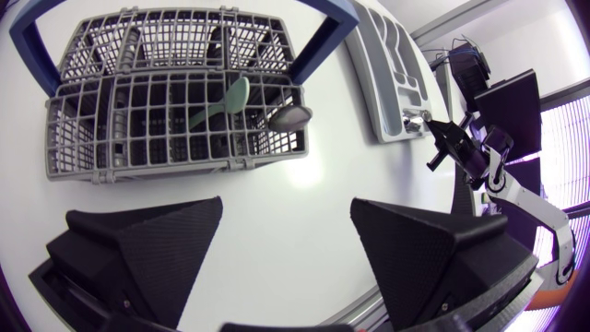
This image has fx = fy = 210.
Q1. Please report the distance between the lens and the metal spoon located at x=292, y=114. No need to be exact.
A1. 15 cm

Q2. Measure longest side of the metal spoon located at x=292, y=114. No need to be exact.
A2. 3 cm

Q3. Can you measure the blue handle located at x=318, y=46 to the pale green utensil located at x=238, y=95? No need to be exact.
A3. 7 cm

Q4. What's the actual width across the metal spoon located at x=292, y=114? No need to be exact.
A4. 2 cm

